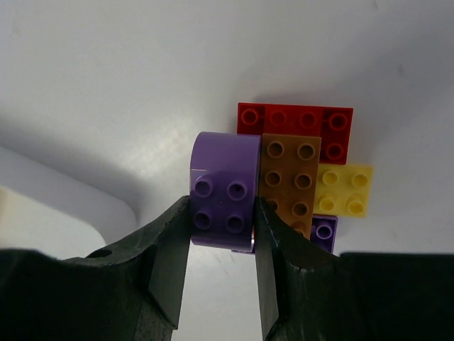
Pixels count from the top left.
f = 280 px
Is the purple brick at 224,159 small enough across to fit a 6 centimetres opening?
yes
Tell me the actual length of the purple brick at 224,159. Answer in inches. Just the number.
2.2
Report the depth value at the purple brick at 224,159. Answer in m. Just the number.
0.131
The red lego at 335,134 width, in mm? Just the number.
15
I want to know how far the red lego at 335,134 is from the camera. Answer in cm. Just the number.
15.5
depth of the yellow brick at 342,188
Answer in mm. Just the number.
159
